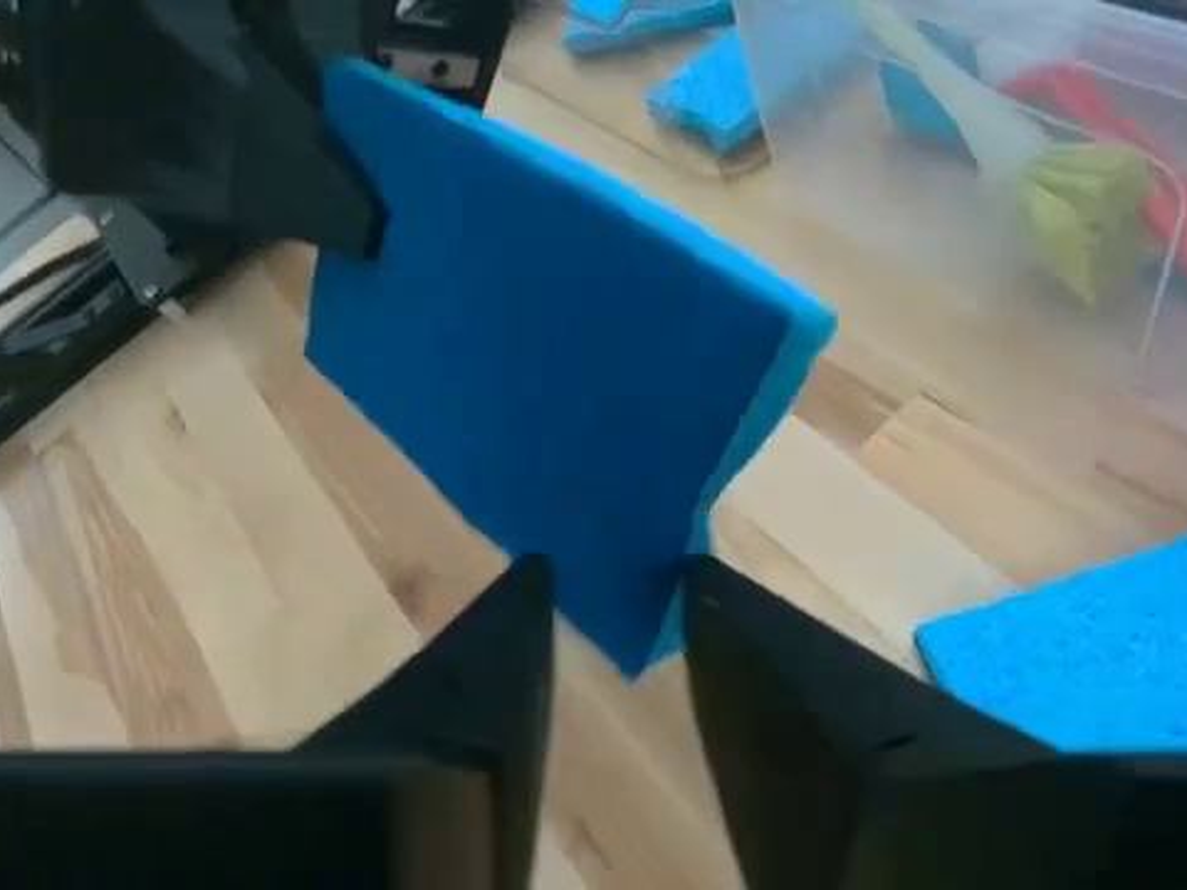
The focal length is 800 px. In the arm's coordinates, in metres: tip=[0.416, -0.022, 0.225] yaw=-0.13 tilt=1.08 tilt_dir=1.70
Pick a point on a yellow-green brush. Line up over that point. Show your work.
Yellow-green brush: at (1076, 233)
Going straight down, the gripper lands at: (619, 583)
Offset right in the picture ≈ 0.119 m
Offset up in the picture ≈ 0.158 m
Picture right, in the arm's axes = (cos(yaw), sin(yaw)) = (cos(-0.13), sin(-0.13)) = (0.992, -0.130)
Picture up, in the arm's axes = (-sin(yaw), cos(yaw)) = (0.130, 0.992)
Move = offset right × picture right + offset up × picture up = 0.119 × (0.992, -0.130) + 0.158 × (0.130, 0.992) = (0.139, 0.141) m
Goal = tip + move = (0.416, -0.022) + (0.139, 0.141) = (0.555, 0.119) m
Length of the move = √(0.139² + 0.141²) = 0.198 m
Lined up already (within 0.02 m)? 0.198 ≥ 0.02, so no
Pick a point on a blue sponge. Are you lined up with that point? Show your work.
Blue sponge: at (1161, 653)
Going straight down, the gripper lands at: (619, 583)
Offset right in the picture ≈ 0.099 m
Offset up in the picture ≈ 0.041 m (measured parallel to the ground, though from here the point appears below the landing spot)
Picture right, in the arm's axes = (cos(yaw), sin(yaw)) = (cos(-0.13), sin(-0.13)) = (0.992, -0.130)
Picture up, in the arm's axes = (-sin(yaw), cos(yaw)) = (0.130, 0.992)
Move = offset right × picture right + offset up × picture up = 0.099 × (0.992, -0.130) + 0.041 × (0.130, 0.992) = (0.104, 0.028) m
Goal = tip + move = (0.416, -0.022) + (0.104, 0.028) = (0.520, 0.006) m
Length of the move = √(0.104² + 0.028²) = 0.108 m
Lined up (within 0.02 m)? 0.108 ≥ 0.02, so no
